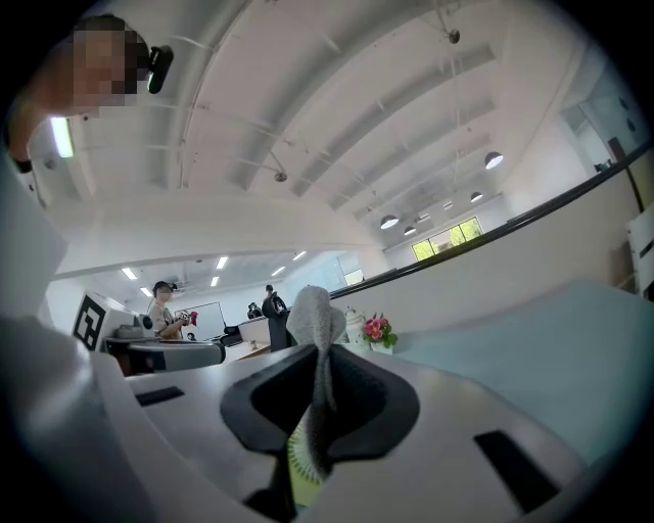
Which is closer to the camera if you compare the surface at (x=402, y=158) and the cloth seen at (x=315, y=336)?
cloth seen at (x=315, y=336)

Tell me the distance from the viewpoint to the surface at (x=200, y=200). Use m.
2.04

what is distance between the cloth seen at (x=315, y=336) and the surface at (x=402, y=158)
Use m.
4.71

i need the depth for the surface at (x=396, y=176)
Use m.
3.99

